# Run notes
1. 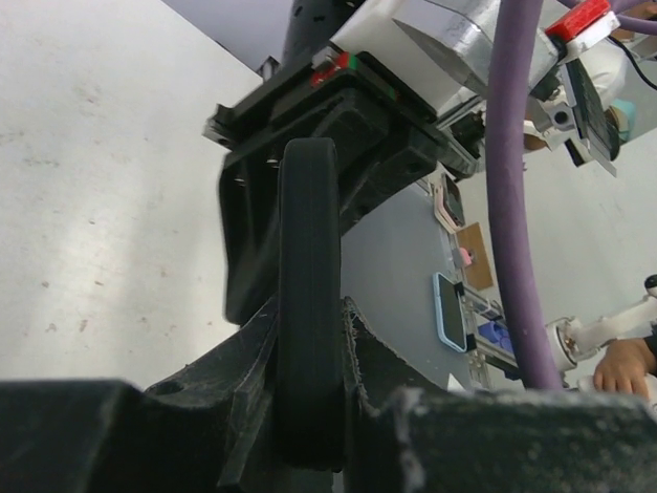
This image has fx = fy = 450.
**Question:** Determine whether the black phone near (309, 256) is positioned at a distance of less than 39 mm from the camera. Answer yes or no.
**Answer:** no

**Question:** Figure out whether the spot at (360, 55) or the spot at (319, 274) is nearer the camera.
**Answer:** the spot at (319, 274)

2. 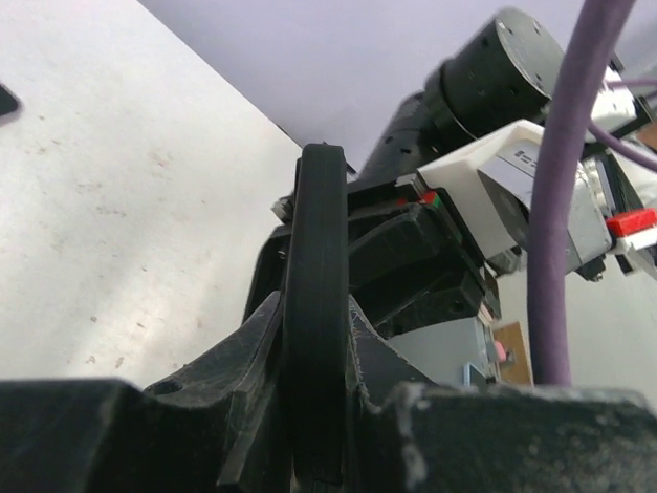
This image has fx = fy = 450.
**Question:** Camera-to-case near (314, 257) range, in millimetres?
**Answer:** 89 mm

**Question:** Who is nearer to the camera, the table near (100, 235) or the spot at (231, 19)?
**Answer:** the table near (100, 235)

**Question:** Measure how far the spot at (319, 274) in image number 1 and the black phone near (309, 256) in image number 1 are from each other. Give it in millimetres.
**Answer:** 4 mm

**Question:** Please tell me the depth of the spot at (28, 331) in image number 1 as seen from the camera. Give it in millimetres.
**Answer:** 348 mm

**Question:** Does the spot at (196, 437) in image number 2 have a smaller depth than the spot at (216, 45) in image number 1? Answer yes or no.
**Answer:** yes

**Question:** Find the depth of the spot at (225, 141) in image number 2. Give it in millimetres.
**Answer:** 669 mm

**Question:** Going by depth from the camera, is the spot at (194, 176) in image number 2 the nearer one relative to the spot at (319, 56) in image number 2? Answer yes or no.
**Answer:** yes

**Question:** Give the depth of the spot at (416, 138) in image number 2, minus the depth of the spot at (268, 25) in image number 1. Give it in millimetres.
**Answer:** -491 mm

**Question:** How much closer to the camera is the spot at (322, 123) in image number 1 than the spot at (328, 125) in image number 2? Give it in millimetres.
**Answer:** 656 mm

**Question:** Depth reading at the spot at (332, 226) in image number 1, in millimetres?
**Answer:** 92 mm

